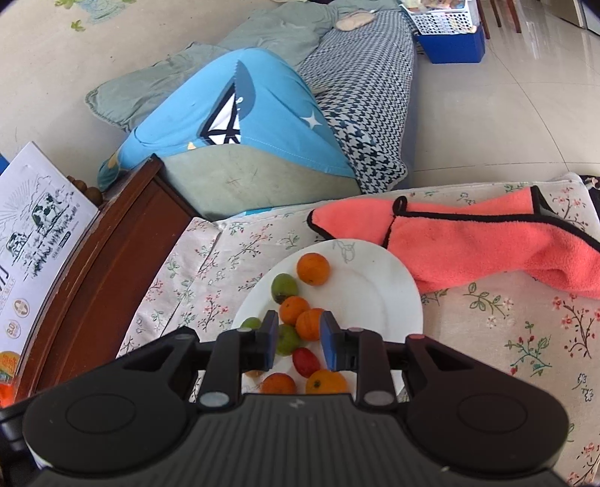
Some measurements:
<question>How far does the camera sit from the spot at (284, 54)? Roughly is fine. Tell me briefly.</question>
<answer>About 90 cm from the camera.</answer>
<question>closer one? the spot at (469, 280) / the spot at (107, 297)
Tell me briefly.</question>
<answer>The spot at (469, 280) is the nearer one.</answer>
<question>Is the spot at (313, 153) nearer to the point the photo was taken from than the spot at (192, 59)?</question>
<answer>yes</answer>
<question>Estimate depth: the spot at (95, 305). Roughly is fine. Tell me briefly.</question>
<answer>Close to 35 cm.</answer>
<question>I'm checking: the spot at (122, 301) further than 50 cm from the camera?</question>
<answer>no</answer>
